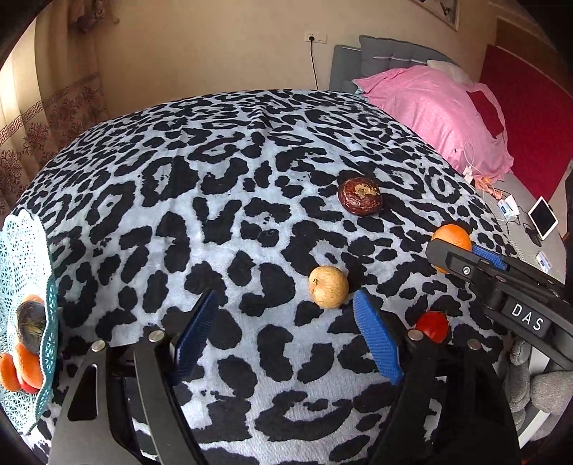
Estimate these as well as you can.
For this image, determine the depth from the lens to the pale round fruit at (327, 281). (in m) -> 0.134
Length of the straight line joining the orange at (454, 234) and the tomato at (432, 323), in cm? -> 6.7
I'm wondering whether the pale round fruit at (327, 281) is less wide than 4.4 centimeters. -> yes
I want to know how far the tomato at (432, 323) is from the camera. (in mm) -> 118
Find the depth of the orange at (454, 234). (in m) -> 0.128
